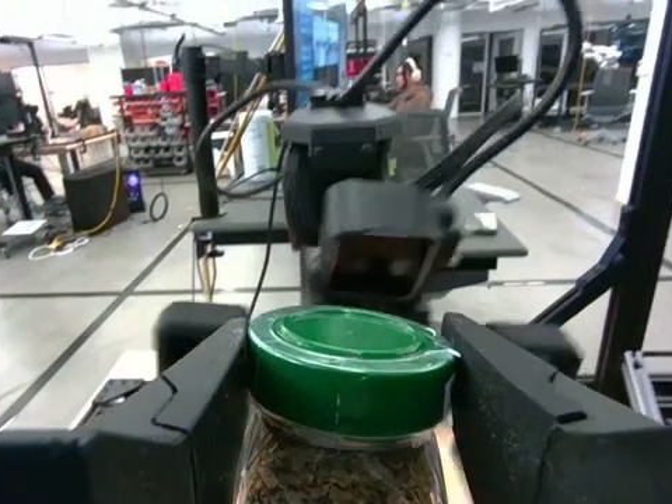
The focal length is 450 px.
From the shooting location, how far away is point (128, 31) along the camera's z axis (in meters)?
5.17

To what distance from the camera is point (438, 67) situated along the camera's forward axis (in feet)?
17.08

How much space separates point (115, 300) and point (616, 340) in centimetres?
309.1

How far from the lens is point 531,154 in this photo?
6223 mm

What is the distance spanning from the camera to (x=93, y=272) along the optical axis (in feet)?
11.39

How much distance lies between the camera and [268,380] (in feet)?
0.27

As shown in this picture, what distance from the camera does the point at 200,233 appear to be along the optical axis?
3.642ft

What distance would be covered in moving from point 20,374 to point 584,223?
4278 millimetres

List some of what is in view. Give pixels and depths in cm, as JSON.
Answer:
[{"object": "green lid", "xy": [347, 367], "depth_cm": 8.0}]

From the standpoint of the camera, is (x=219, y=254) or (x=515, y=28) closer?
(x=219, y=254)

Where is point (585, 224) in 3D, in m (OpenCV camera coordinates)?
(2.097, -0.228, 3.988)

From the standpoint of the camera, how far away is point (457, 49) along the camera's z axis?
5.20 m

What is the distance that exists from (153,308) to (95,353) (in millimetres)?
526

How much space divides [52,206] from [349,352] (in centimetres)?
520.5

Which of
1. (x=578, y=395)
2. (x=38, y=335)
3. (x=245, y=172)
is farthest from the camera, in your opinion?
(x=38, y=335)

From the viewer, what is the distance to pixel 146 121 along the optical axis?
17.750 feet

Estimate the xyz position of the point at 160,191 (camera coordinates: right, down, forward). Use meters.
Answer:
(-2.156, -0.745, 5.403)

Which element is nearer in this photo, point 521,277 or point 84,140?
point 521,277
